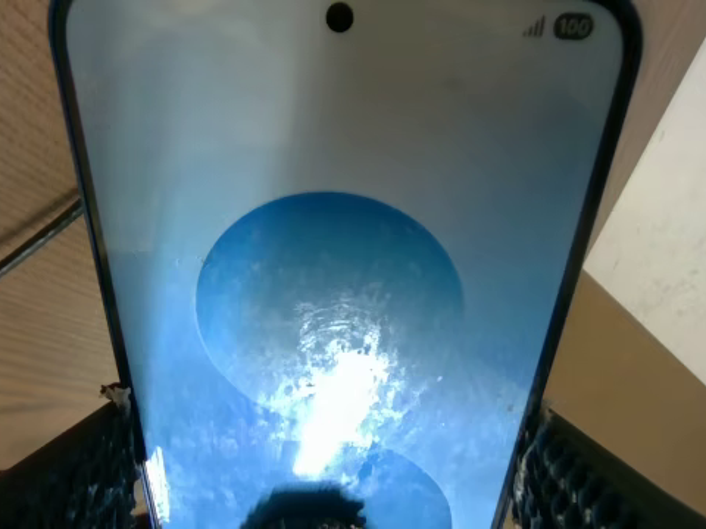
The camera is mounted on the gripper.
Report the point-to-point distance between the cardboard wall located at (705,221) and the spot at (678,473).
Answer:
429 mm
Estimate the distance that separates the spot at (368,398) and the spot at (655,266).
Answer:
754 mm
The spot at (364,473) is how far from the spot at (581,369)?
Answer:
858 mm
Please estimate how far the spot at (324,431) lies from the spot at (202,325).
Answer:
30 mm
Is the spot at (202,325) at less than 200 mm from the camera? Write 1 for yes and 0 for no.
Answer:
1
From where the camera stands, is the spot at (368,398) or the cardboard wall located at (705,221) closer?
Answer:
The spot at (368,398)
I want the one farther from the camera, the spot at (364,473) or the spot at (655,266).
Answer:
The spot at (655,266)
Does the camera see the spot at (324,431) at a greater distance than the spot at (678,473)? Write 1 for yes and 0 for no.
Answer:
0
